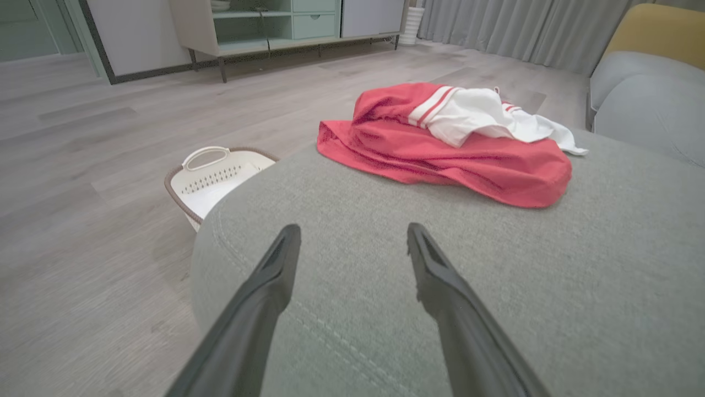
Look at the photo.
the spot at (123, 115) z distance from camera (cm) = 114
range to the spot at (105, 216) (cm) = 69
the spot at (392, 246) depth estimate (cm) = 19
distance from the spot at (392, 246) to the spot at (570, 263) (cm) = 12
